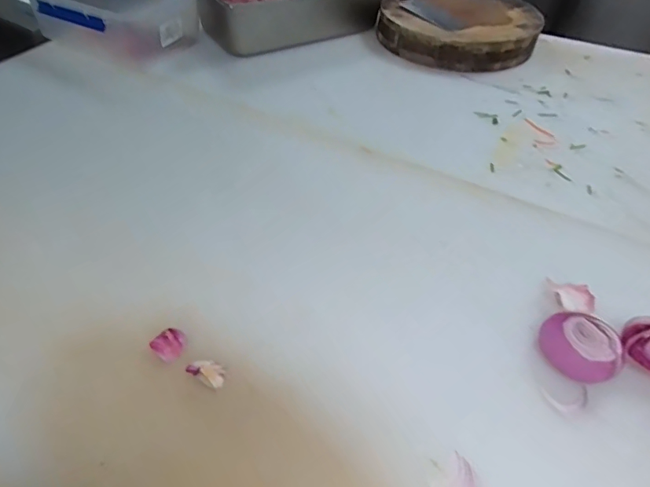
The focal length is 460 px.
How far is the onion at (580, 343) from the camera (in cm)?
55.7
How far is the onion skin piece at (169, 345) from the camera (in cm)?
59.0
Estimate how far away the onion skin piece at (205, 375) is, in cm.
56.7
